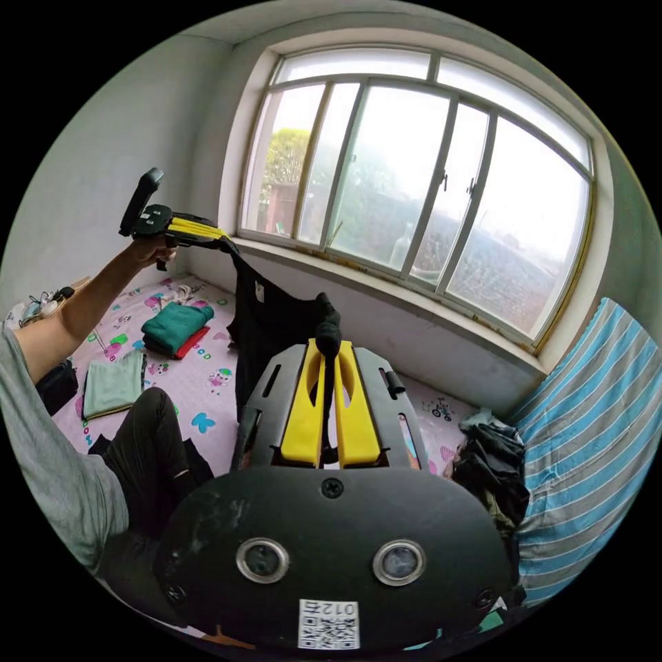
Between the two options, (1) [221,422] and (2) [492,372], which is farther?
(2) [492,372]

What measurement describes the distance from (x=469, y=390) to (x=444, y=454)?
495 mm

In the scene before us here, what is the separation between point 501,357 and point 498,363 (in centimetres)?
4.7

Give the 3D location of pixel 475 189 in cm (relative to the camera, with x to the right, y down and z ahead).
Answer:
(78.5, -80.0, 69.8)

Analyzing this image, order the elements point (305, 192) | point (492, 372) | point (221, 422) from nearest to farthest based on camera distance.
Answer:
point (221, 422) < point (492, 372) < point (305, 192)

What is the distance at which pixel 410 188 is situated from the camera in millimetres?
879

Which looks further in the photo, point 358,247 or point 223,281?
point 223,281

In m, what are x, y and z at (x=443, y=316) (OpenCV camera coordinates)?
(0.597, -0.104, 0.935)

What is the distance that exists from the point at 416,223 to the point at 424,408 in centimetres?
108.8

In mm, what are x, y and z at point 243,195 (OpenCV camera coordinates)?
(-764, -1211, 1311)

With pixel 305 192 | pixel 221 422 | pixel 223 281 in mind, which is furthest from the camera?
pixel 223 281

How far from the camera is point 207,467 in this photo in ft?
1.740

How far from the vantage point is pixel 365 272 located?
1.214 meters

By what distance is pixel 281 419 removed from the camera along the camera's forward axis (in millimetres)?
69

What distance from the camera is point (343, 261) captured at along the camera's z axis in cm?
125.2

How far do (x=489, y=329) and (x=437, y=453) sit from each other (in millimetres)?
804

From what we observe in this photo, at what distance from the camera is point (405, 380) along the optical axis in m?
1.177

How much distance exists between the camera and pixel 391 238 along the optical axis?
1.090m

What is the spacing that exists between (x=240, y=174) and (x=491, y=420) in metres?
2.569

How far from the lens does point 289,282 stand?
1280 millimetres

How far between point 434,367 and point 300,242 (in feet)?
4.120

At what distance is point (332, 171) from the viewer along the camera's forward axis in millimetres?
993

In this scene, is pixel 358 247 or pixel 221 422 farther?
pixel 358 247
